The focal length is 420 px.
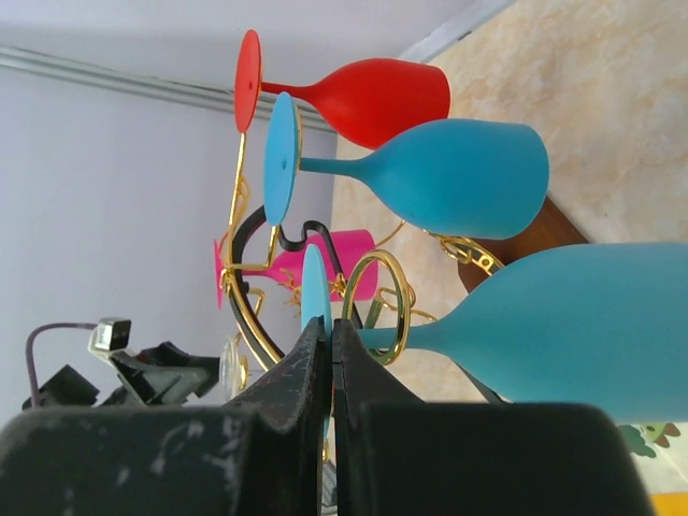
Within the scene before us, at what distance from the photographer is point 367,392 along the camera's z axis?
82 millimetres

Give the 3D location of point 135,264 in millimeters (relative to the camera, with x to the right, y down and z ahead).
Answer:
(-416, 7, 838)

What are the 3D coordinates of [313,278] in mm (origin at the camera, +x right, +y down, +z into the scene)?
(-11, 6, 157)

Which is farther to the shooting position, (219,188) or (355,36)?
(219,188)

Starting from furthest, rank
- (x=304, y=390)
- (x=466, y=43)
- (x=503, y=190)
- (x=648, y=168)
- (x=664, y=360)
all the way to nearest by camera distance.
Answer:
(x=466, y=43)
(x=648, y=168)
(x=503, y=190)
(x=664, y=360)
(x=304, y=390)

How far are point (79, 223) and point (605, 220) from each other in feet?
2.793

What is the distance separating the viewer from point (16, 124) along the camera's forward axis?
0.749 meters

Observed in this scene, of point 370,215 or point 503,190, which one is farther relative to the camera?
point 370,215

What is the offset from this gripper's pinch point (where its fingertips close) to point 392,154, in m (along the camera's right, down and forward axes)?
(0.035, -0.088, 0.116)

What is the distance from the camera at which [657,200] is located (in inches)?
12.19

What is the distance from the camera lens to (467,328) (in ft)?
0.485

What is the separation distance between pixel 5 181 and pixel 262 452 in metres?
0.948

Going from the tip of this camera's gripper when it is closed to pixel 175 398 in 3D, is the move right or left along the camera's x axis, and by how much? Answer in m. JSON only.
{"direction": "left", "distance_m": 0.204}

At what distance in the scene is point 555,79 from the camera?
0.402m

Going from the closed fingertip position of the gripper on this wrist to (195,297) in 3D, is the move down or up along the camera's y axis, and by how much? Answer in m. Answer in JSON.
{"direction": "down", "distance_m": 0.055}

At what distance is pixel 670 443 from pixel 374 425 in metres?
0.321

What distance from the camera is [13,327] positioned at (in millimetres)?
764

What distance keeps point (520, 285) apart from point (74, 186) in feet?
2.863

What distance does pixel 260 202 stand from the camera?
92.7cm

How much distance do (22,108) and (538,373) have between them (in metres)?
0.943

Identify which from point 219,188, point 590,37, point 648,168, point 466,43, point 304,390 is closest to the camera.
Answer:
point 304,390

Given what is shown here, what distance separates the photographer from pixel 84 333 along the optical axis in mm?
817

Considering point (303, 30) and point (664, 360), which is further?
point (303, 30)

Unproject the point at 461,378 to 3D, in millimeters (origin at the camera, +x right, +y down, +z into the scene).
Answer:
(140, 139, 497)

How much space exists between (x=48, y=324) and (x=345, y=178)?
2.080 ft

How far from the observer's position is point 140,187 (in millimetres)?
833

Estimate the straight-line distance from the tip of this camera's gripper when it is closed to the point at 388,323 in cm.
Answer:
51.4
